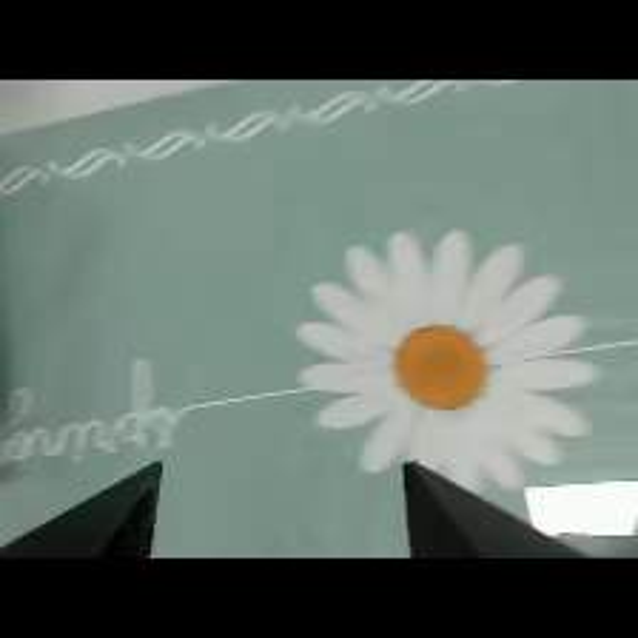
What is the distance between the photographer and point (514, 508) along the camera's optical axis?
0.293 m

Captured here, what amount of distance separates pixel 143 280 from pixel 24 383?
0.080 meters

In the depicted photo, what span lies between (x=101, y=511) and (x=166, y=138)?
0.170 meters

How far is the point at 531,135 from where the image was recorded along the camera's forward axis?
256 mm

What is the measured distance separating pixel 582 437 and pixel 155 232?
20.2 centimetres

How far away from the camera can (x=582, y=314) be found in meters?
0.266

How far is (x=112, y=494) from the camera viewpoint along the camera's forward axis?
0.545 ft

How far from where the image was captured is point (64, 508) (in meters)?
0.330

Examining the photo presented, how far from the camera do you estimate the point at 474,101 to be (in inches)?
10.08

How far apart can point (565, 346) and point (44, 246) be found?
226 millimetres

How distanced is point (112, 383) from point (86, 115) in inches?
4.61

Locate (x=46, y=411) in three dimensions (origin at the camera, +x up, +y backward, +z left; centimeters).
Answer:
(-2.7, -31.3, 11.0)

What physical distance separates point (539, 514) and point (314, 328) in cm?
13.1

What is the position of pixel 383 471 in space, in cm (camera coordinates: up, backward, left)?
(-5.3, -30.0, -4.9)

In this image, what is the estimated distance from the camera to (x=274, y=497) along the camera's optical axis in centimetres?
31.1

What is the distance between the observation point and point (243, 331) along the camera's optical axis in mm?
288

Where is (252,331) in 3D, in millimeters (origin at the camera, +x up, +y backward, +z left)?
(10, -288, 11)

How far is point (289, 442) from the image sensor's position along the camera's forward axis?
30.1 cm
